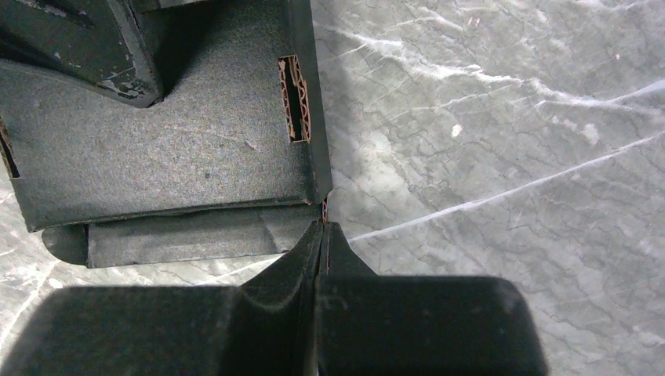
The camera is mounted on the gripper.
Query: Estimate how far from the lens the surface at 313,16 is. Report lengths in meters.
Result: 0.139 meters
Query: Estimate how far from the lens the surface at 549,294 is. Report lengths in meters.
Result: 0.160 meters
Query: I'd like the distance from the camera to the surface at 156,240. Report lengths in meters.
Result: 0.165 meters
